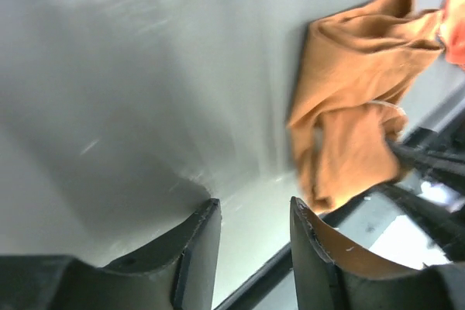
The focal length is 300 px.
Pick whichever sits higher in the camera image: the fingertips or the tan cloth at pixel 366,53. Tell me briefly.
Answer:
The tan cloth at pixel 366,53 is higher in the camera image.
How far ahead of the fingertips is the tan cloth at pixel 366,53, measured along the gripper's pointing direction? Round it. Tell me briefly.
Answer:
Looks like 5cm.
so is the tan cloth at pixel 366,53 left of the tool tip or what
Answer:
no
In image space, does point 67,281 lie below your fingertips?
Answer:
Yes.
